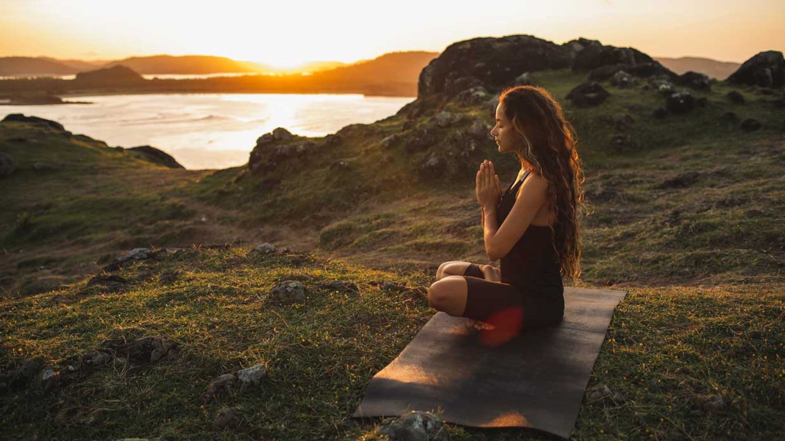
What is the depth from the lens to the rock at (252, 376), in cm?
471.9
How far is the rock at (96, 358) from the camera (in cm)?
522.3
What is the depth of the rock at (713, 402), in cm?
399.4
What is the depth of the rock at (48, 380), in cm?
489.1
